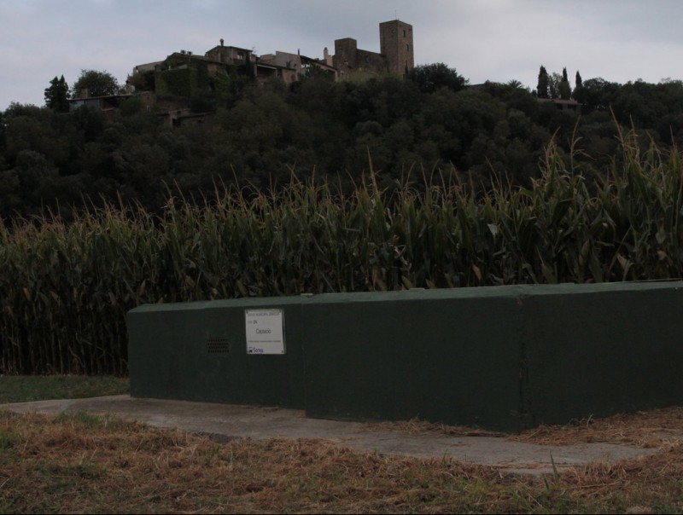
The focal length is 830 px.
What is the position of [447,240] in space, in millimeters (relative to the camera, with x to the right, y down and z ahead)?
(1055, -174, 8227)

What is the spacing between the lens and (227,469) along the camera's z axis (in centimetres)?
489

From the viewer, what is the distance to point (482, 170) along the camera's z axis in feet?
110

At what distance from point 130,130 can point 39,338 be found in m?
60.4

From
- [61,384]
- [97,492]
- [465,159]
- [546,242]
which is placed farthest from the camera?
[465,159]

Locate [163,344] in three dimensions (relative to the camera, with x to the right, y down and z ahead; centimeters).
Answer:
(-194, 95, 902)

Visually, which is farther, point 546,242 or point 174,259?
point 174,259

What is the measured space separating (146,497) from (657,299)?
3.95 meters

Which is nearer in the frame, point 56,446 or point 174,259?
point 56,446

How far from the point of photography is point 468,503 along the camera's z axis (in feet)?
13.1

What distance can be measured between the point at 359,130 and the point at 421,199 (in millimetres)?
56310

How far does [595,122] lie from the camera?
1521 inches

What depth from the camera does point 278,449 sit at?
18.2ft

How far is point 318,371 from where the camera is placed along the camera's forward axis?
22.8 feet

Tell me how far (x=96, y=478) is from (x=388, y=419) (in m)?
2.44

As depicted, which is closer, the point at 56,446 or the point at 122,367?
the point at 56,446

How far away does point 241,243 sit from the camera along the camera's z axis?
10.1m

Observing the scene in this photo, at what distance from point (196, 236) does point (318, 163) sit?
47.0 meters

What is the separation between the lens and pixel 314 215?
31.0ft

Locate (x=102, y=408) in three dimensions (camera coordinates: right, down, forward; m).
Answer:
(-2.41, 1.53, 8.37)

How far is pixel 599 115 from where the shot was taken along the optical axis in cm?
4912

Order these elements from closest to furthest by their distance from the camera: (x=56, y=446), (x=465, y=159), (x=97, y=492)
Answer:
(x=97, y=492), (x=56, y=446), (x=465, y=159)

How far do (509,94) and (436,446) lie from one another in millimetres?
63013
